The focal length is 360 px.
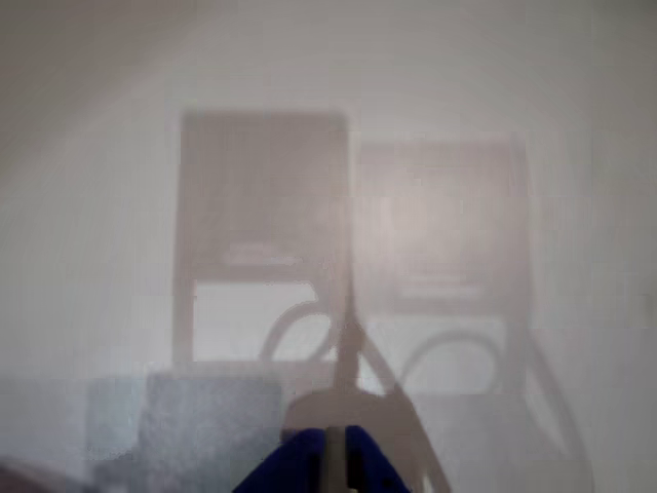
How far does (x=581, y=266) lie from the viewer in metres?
0.134

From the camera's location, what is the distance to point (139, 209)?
0.132m

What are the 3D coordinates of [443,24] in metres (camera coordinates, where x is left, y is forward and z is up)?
(-0.047, 0.143, 0.091)

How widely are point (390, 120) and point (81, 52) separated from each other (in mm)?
125

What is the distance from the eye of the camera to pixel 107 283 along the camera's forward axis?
0.127m

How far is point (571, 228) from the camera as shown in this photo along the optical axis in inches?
5.35

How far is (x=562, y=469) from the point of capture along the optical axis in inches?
4.92

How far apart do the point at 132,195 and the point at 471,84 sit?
137 millimetres

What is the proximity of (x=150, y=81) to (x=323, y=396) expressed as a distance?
5.35 inches

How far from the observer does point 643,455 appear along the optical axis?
0.126 m

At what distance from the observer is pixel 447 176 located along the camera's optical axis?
0.450ft

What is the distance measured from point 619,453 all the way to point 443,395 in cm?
6.8

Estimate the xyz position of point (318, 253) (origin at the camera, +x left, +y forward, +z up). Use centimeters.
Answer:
(0.3, 13.2, -0.1)

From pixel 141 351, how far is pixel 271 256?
0.186ft

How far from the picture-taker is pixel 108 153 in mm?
134

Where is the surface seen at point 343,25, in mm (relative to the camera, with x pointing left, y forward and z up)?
(-7, 142, 90)

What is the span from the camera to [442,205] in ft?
0.446

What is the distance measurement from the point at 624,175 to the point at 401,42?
0.334 feet
